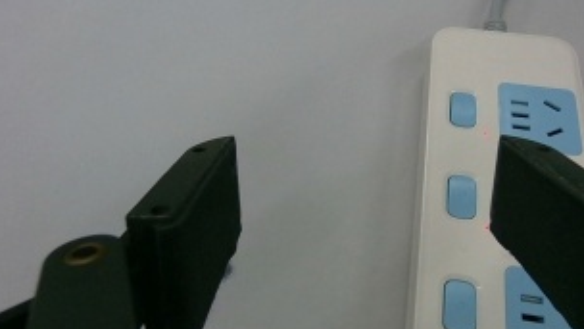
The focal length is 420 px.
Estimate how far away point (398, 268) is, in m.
0.184
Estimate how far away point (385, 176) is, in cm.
20.7
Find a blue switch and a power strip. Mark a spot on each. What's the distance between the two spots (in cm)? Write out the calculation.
Blue switch: at (460, 291), depth ≈ 15.4 cm
Power strip: at (506, 89), depth ≈ 19.5 cm
Offset across the image ≈ 8.6 cm
Depth offset = 19.5 − 15.4 = 4.1 cm
Total distance = √(offset across the image² + depth offset²) = √(8.6² + 4.1²) = 9.5 cm
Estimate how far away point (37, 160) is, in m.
0.214
